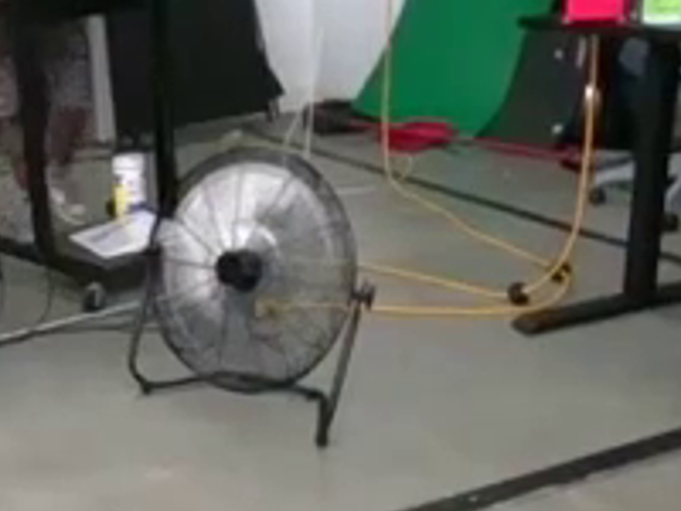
- pixel 297,124 camera range (feet): 16.5
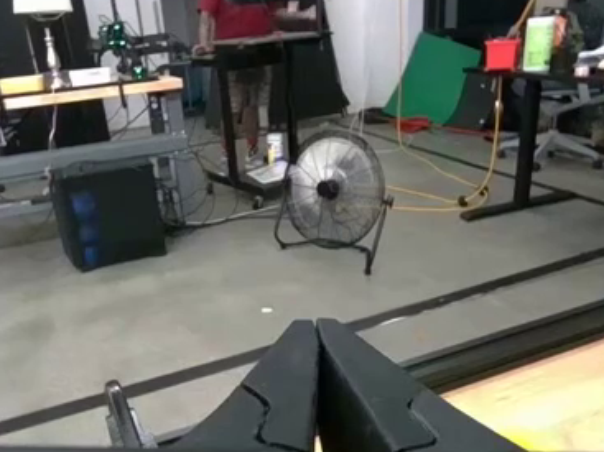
- pixel 568,2 camera range (feet): 12.3
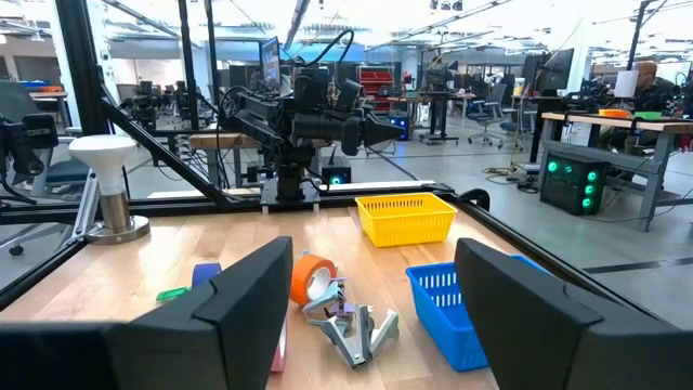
- pixel 558,228 camera range (feet): 9.1
